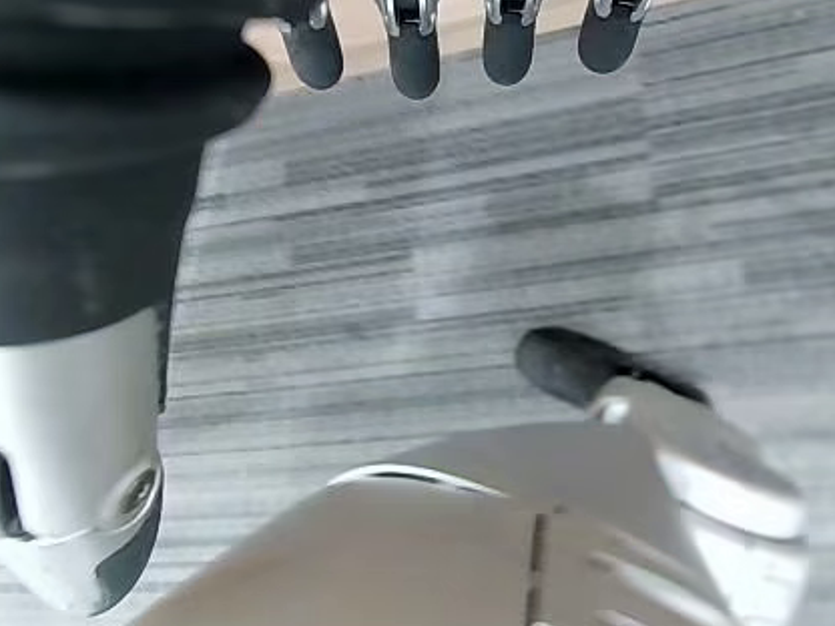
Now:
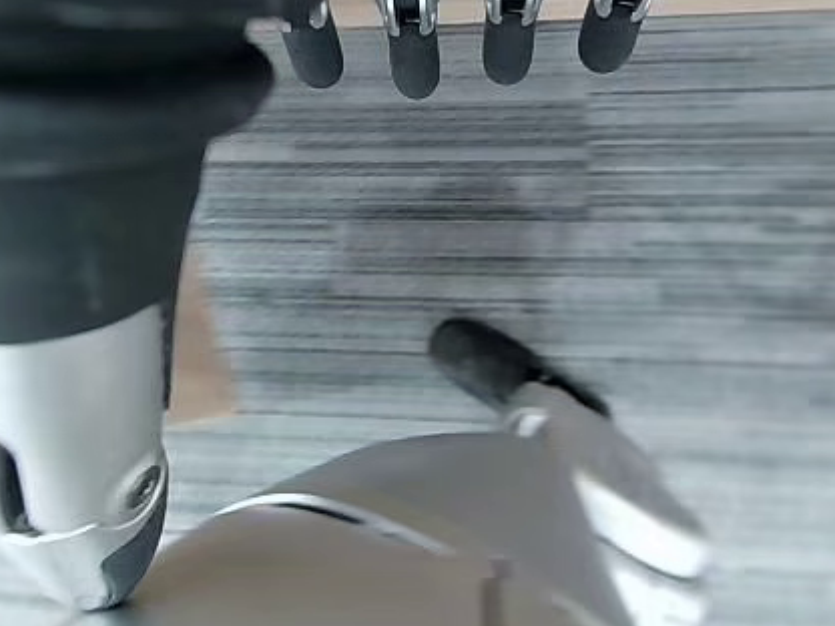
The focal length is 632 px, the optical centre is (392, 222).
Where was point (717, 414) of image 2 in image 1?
[824, 389]
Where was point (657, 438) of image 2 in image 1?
[761, 420]
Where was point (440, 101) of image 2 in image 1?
[492, 115]
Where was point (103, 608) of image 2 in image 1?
on the gripper
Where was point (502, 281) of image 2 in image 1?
[580, 282]
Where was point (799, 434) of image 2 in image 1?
out of view
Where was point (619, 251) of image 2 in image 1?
[695, 237]
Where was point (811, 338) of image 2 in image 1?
out of view
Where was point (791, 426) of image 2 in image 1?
out of view
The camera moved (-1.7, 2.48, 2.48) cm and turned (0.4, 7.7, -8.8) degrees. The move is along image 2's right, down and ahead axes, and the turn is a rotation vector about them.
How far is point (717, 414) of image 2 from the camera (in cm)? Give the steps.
Same point in image 1: (824, 389)
Lens distortion: small
Corrected for the turn = (824, 389) rotated by (-0.4, -7.7, 8.8) degrees = (683, 435)
Parallax in x = 683 - 717 = -34 px
Pixels from centre = 683 - 392 = 291 px
Depth = (focal length * move right - pixels from centre * move ahead) / parallax = (632 * (-1.7) - 291 * 2.48) / (-34) = (-1074.4 - 721.68) / (-34) = -1796.08 / (-34) = 52.8 cm
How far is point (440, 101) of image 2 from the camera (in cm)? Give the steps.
Same point in image 1: (492, 115)
Lens distortion: small
Corrected for the turn = (492, 115) rotated by (-0.4, -7.7, 8.8) degrees = (421, 131)
Parallax in y = 131 - 101 = 30 px
Pixels from centre = 131 - 222 = -91 px
Depth = (focal length * move down - pixels from centre * move ahead) / parallax = (632 * 2.48 - (-91) * 2.48) / 30 = (1567.36 - (-225.68)) / 30 = 1793.04 / 30 = 59.8 cm
